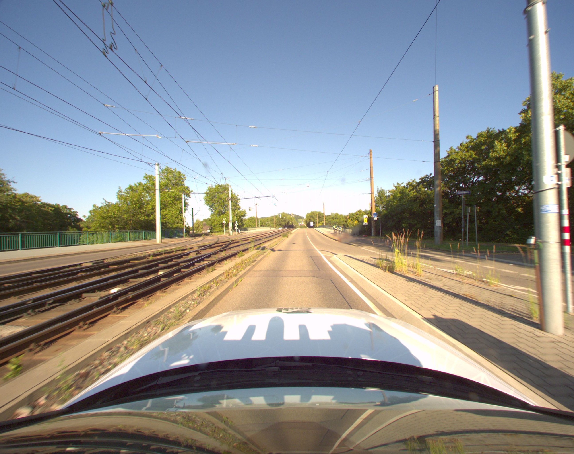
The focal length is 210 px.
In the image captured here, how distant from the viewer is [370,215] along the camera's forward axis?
106 ft

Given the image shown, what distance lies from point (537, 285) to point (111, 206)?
36.8 m

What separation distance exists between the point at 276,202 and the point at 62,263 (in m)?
33.5

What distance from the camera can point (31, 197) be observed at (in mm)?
51557

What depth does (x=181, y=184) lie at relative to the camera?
45.1 metres

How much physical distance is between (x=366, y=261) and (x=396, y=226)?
1929 cm

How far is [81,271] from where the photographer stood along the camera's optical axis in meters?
7.53

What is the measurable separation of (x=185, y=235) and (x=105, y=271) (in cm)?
3370

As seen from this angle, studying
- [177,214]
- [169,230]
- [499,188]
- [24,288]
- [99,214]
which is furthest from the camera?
[177,214]

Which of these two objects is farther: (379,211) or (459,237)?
(379,211)

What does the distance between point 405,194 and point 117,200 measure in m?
32.8

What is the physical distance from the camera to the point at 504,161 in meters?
15.6

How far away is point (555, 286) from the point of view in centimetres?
272

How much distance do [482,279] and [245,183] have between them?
2302 cm

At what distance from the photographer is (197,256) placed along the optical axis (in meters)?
12.0

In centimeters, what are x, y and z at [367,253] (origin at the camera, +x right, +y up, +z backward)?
(451, -163, -1273)

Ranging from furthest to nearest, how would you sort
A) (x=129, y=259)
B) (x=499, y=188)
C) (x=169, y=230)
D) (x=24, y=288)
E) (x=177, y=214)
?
(x=177, y=214), (x=169, y=230), (x=499, y=188), (x=129, y=259), (x=24, y=288)

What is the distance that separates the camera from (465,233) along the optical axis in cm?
2047

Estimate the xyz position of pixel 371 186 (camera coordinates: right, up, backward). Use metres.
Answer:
(10.79, 5.13, -28.66)

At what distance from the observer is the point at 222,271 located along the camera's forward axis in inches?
268

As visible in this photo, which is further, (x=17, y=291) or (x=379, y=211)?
(x=379, y=211)

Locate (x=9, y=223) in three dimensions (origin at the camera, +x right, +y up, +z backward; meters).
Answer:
(-38.47, 0.32, -29.34)

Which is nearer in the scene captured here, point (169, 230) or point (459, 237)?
point (459, 237)
